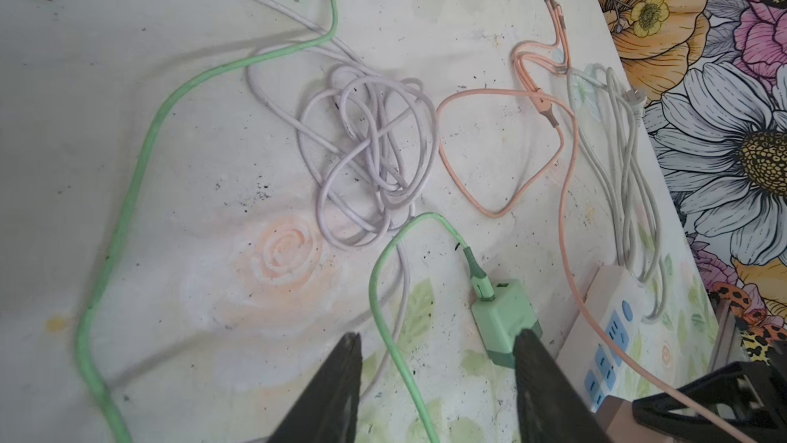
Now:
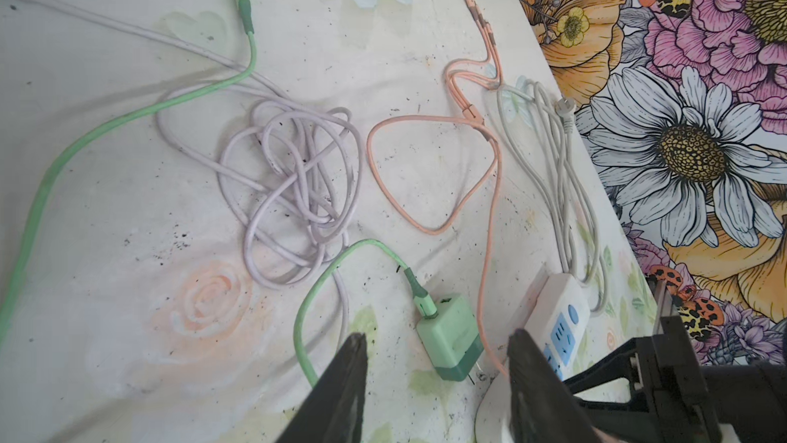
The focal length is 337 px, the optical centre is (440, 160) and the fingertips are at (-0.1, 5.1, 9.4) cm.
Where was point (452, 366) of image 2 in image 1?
[506, 352]
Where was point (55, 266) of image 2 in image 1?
[159, 200]
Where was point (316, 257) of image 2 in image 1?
[382, 224]
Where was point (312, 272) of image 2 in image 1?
[378, 238]
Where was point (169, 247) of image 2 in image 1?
[252, 196]
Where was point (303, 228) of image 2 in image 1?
[371, 194]
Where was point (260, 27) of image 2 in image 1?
out of view
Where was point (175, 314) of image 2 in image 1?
[254, 260]
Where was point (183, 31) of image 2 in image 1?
out of view
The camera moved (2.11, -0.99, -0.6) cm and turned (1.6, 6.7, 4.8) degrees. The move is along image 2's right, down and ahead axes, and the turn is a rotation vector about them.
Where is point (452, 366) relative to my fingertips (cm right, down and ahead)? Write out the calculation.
Same point in image 1: (506, 352)
Lens distortion: small
With the camera's turn undone = (506, 352) rotated by (-1.6, -6.7, -4.8) degrees = (483, 356)
Shift in x = 483 - 452 = 31 px
Pixels from centre = 483 - 440 = 43 px
Depth = (focal length * move right - pixels from centre * move ahead) / shift = (337 * 2.11 - 43 * (-0.6)) / 31 = (711.07 - (-25.8)) / 31 = 736.87 / 31 = 23.8 cm
Right of the camera ≈ 0.9 cm
Down from the camera ≈ 13.6 cm
Offset = (right, down, depth) - fingertips = (0.9, 13.6, 23.8) - (-0.1, 5.1, 9.4) = (1.0, 8.5, 14.4) cm
Between the fingers? no
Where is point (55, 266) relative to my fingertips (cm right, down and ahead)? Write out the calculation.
Same point in image 1: (159, 200)
Lens distortion: small
With the camera's turn undone = (159, 200) rotated by (-1.6, -6.7, -4.8) degrees = (88, 243)
Shift in x = 88 - 55 = 33 px
Pixels from centre = 88 - 440 = -352 px
Depth = (focal length * move right - pixels from centre * move ahead) / shift = (337 * 2.11 - (-352) * (-0.6)) / 33 = (711.07 - 211.2) / 33 = 499.87 / 33 = 15.1 cm
Right of the camera ≈ -17.3 cm
Down from the camera ≈ 4.5 cm
Offset = (right, down, depth) - fingertips = (-17.3, 4.5, 15.1) - (-0.1, 5.1, 9.4) = (-17.2, -0.6, 5.7) cm
Between the fingers? no
